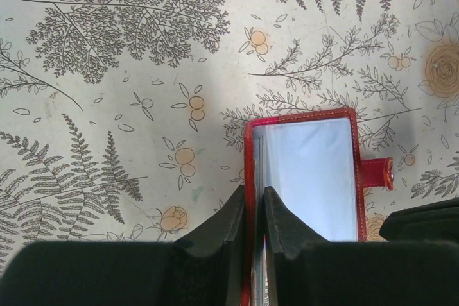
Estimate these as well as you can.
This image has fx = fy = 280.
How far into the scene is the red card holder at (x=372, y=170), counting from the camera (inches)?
7.9 inches
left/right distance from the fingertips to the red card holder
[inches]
right 3.3 inches
